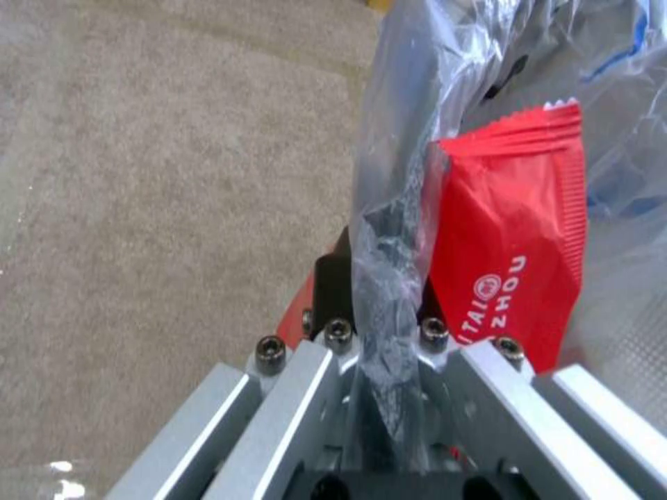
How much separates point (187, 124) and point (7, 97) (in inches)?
9.68

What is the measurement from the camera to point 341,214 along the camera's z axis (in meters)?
0.610

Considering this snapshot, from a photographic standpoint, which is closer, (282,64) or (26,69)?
(26,69)

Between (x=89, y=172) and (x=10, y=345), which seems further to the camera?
(x=89, y=172)

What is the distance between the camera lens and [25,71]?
1.720 ft

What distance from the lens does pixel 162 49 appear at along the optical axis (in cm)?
63.9

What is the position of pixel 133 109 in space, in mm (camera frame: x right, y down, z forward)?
(-336, -175, 561)

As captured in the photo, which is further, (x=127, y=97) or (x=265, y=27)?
(x=265, y=27)

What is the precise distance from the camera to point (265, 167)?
599 mm

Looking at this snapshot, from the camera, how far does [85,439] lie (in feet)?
1.183

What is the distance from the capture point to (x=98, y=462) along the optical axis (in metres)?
0.357

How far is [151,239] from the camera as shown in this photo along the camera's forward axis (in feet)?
1.568

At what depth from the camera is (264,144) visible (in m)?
0.623

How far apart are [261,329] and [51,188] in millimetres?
323

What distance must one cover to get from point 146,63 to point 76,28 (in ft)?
0.405

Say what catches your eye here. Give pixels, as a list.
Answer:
- crinkled clear plastic bag [396, 228]
- red wrapper [514, 236]

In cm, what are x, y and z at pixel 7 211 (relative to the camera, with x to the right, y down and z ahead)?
(-41.8, -3.6, 43.0)

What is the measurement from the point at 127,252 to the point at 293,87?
0.416m
